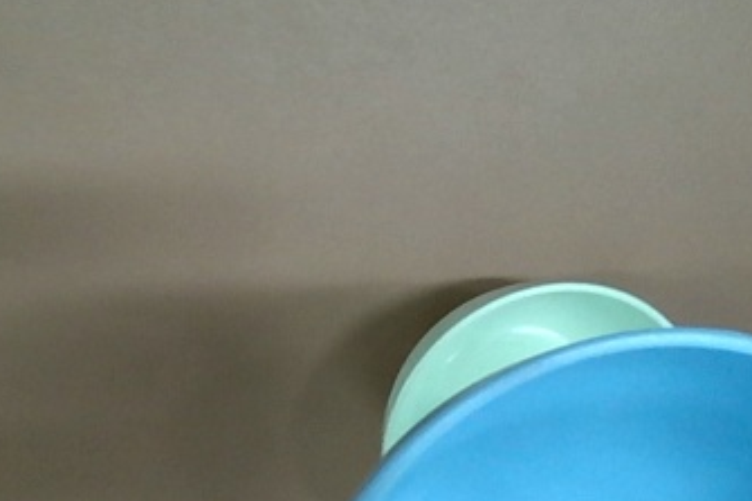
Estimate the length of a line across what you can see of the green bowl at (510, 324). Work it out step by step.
Real size ≈ 9.6 cm
Edges: (392, 392), (619, 290)
Apparent size = √((619 − 392)² + (392 − 290)²) = 249 px
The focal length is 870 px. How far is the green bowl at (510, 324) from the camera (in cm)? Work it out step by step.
Distance from the camera = focal length × real size ÷ apparent size = 870 × 9.6 ÷ 249 = 33.5 cm
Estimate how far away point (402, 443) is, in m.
0.15
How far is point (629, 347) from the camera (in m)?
0.16
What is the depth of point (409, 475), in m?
0.18
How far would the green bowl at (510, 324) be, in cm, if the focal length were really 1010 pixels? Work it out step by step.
Distance from the camera = focal length × real size ÷ apparent size = 1010 × 9.6 ÷ 249 = 38.9 cm
